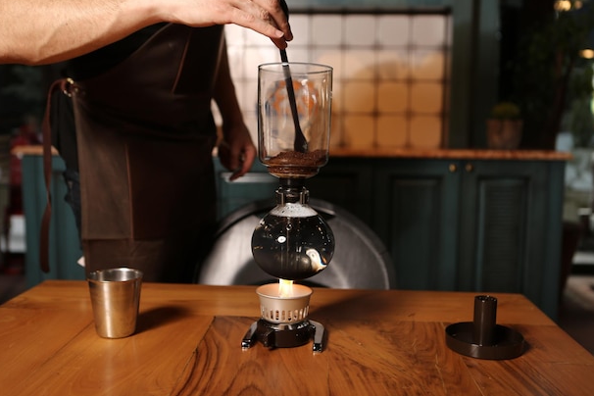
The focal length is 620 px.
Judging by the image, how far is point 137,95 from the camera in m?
1.29

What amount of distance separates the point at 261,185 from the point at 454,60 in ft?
3.69

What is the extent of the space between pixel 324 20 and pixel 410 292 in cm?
222

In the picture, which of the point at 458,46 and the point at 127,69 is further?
the point at 458,46

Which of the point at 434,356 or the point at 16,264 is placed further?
the point at 16,264

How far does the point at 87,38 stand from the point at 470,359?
748 millimetres

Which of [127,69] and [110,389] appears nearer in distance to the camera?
[110,389]

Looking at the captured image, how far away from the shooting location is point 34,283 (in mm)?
2702

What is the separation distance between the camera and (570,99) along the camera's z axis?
3.93 meters

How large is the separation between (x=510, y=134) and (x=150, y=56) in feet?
6.25

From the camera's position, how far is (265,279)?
127 centimetres

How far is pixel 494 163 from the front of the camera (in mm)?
2571

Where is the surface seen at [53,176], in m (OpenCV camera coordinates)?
(-1.04, -0.09, 2.64)

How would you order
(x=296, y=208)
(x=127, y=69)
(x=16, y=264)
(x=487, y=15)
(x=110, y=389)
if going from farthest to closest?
(x=16, y=264) > (x=487, y=15) > (x=127, y=69) > (x=296, y=208) > (x=110, y=389)

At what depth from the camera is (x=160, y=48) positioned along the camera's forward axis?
48.6 inches

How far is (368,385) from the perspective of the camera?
686mm

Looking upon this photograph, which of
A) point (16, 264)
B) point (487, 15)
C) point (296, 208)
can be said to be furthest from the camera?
point (16, 264)

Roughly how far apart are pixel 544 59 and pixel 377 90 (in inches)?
31.2

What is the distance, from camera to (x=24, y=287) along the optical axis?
332 centimetres

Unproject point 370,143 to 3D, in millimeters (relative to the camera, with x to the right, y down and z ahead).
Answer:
(372, -277, 3135)

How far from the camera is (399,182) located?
2605 millimetres

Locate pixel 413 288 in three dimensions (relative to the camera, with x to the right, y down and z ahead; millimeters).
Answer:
(497, 388, 2634)

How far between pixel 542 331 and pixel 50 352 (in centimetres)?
67
